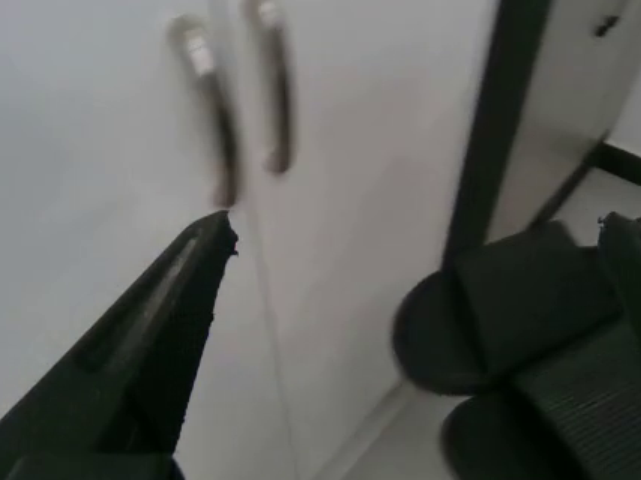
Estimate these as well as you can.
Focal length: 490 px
**Question:** how much further back is the surface at (x=610, y=180) compared to the surface at (x=131, y=428)
A. 226.9 cm
B. 67.5 cm
C. 101.1 cm
D. 151.5 cm
**Answer:** C

**Question:** Out of the surface at (x=143, y=366) and the surface at (x=640, y=161), which is closer in?
A. the surface at (x=640, y=161)
B. the surface at (x=143, y=366)
**Answer:** B

**Question:** What is the distance between the surface at (x=610, y=180) and the surface at (x=111, y=429), measured point to point?
A. 179.6 cm
B. 125.9 cm
**Answer:** B

**Question:** Check whether the distance from the camera to the surface at (x=74, y=420) exceeds 20 cm.
A. No
B. Yes
**Answer:** A

**Question:** How far is the surface at (x=111, y=429) from where the picture was taken?
A. 14.2 cm
B. 7.4 cm
C. 27.6 cm
**Answer:** B

**Question:** Camera-to-surface at (x=60, y=389) range?
A. 7.8 cm
B. 11.4 cm
**Answer:** A

